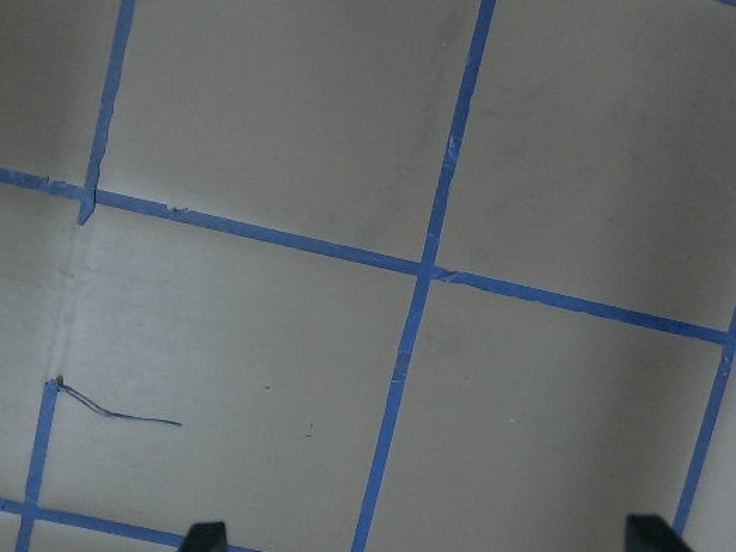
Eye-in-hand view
lens-to-spot at column 707, row 176 distance:
0.478 metres.
the spot at column 378, row 191 camera depth:
0.472 metres.
depth of the spot at column 725, row 229:
0.481 metres.
camera-to-spot at column 580, row 190 distance:
0.476 metres.
